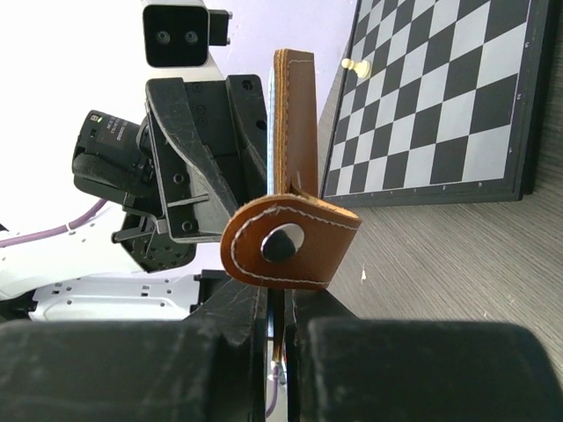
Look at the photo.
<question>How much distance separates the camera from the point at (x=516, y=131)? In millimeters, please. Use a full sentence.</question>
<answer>The estimated depth of the point at (x=516, y=131) from the camera is 236 mm.</answer>
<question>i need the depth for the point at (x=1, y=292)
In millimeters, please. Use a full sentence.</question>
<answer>Relative to the camera, the point at (x=1, y=292) sits at a depth of 411 mm.</answer>
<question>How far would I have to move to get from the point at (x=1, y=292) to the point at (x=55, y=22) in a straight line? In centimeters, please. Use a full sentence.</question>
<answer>The distance of the point at (x=1, y=292) from the point at (x=55, y=22) is about 42.2 cm.</answer>
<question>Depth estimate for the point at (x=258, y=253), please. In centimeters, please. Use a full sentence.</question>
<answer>Seen from the camera, the point at (x=258, y=253) lies at a depth of 8.7 cm.</answer>
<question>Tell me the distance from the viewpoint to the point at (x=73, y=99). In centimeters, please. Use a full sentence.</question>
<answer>The z-distance from the camera to the point at (x=73, y=99) is 64.0 cm.</answer>
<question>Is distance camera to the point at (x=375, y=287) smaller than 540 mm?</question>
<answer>Yep</answer>
